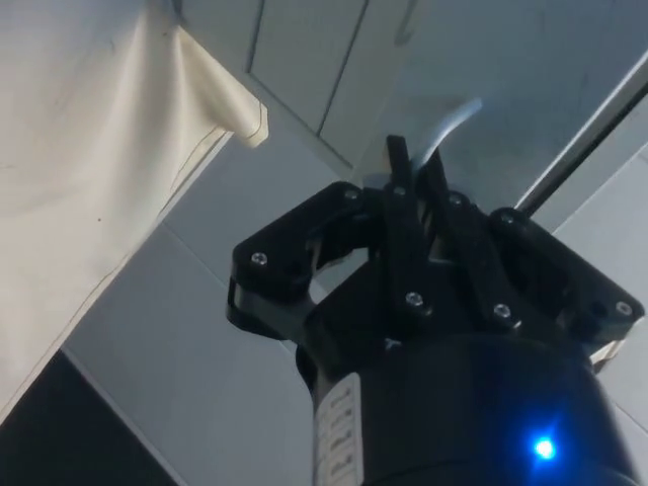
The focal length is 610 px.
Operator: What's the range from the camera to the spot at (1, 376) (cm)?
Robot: 76 centimetres.
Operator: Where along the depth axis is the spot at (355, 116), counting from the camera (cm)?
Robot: 42 centimetres.
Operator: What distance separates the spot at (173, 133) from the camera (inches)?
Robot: 24 inches.
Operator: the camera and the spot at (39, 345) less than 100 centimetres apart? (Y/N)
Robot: Y.
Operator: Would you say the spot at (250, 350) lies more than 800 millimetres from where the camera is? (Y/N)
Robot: Y.
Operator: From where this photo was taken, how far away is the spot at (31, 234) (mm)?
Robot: 595 millimetres.
